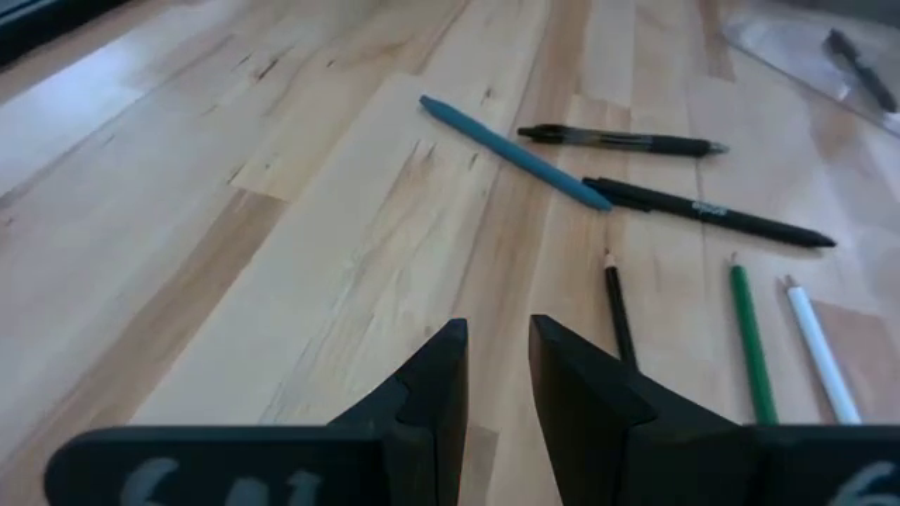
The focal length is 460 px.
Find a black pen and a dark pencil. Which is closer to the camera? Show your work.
Black pen: at (636, 197), depth: about 26.4 cm
Dark pencil: at (613, 286), depth: about 22.2 cm
Depths: 22.2 < 26.4
Answer: dark pencil
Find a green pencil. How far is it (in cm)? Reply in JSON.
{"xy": [761, 388], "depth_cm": 19.5}
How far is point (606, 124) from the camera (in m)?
0.319
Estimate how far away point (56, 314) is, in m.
0.188
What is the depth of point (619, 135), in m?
0.300
